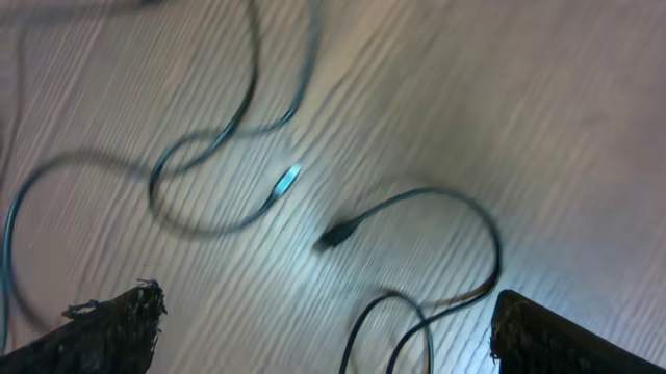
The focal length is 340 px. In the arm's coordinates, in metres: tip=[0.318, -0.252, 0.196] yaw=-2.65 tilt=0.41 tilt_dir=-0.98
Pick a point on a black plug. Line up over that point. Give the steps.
Black plug: pixel (333, 239)
Spot straight below the gripper: (341, 220)
Gap right in the picture ≈ -0.007 m
Gap up in the picture ≈ -0.017 m
Picture right, in the arm's axes = (cos(yaw), sin(yaw)) = (cos(-2.65), sin(-2.65)) = (-0.882, -0.472)
Picture up, in the arm's axes = (-sin(yaw), cos(yaw)) = (0.472, -0.882)
Move = gap right · picture right + gap up · picture up = -0.007 · (-0.882, -0.472) + (-0.017) · (0.472, -0.882) = (-0.002, 0.018) m
Target = tip + move = (0.318, -0.252) + (-0.002, 0.018) = (0.316, -0.234) m
Distance to move = √((-0.002)² + 0.018²) = 0.018 m
Lined up to begin with (within 0.02 m)? 0.018 < 0.02, so yes
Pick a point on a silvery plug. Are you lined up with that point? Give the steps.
Silvery plug: pixel (286, 180)
Spot straight below the gripper: (341, 220)
Gap right in the picture ≈ -0.048 m
Gap up in the picture ≈ 0.035 m
Picture right, in the arm's axes = (cos(yaw), sin(yaw)) = (cos(-2.65), sin(-2.65)) = (-0.882, -0.472)
Picture up, in the arm's axes = (-sin(yaw), cos(yaw)) = (0.472, -0.882)
Move = gap right · picture right + gap up · picture up = -0.048 · (-0.882, -0.472) + 0.035 · (0.472, -0.882) = (0.059, -0.008) m
Target = tip + move = (0.318, -0.252) + (0.059, -0.008) = (0.377, -0.260) m
Distance to move = √(0.059² + (-0.008)²) = 0.060 m
Lined up (within 0.02 m)? 0.060 ≥ 0.02, so no
